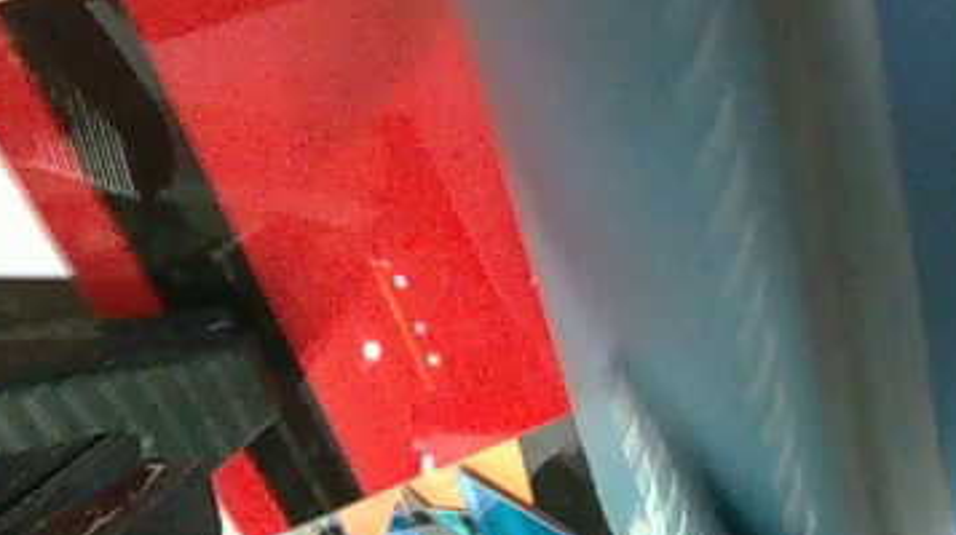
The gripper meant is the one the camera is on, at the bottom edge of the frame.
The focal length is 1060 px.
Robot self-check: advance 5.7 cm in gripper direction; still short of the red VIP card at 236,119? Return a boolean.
false
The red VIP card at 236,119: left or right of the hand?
left
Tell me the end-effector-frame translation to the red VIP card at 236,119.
3.9 cm left, 2.6 cm up and 2.8 cm forward
